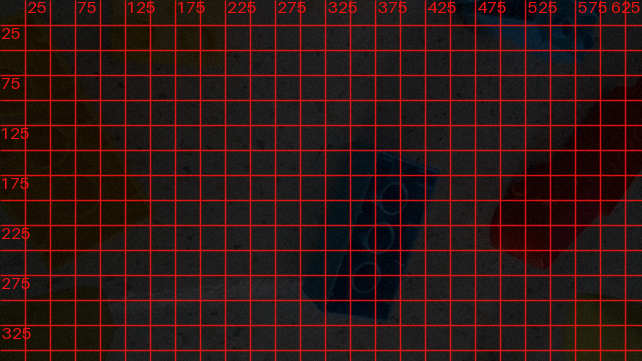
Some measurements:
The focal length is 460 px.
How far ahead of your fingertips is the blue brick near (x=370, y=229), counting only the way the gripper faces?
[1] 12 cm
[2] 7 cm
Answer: 2
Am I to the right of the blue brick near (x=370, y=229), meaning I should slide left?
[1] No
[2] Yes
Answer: 1
